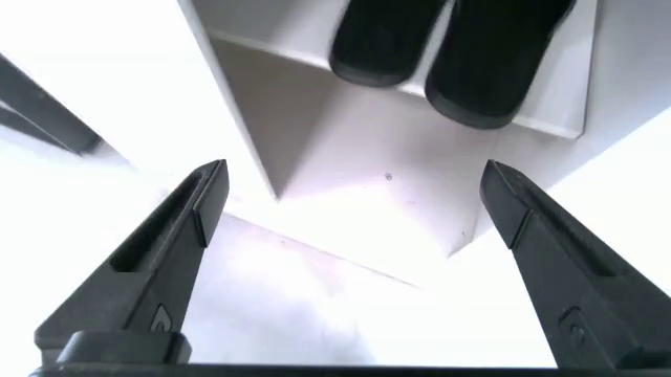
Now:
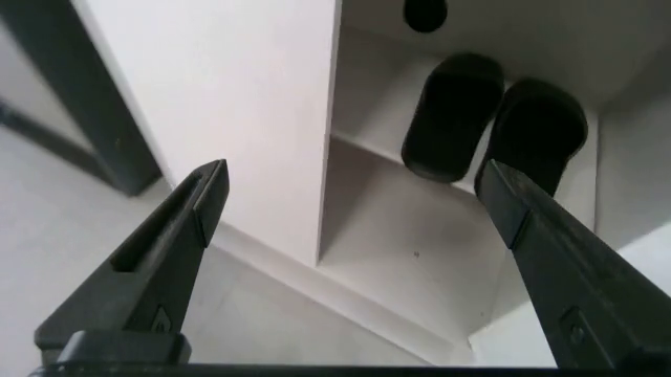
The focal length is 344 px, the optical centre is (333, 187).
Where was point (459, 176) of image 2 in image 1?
[408, 74]
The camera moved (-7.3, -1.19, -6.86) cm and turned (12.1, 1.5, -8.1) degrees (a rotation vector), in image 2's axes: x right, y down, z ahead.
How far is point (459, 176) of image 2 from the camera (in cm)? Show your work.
In image 1: (408, 74)
Lens distortion: small
Corrected for the turn = (408, 74) rotated by (-12.1, -1.5, 8.1) degrees = (405, 161)
Disparity in x = 405 - 459 = -54 px
Pixels from centre = 405 - 333 = 72 px
Depth = (focal length × move right - pixels from centre × move ahead) / disparity = (344 × (-7.3) - 72 × (-6.86)) / (-54) = (-2511.2 - (-493.92)) / (-54) = -2017.28 / (-54) = 37.4 cm
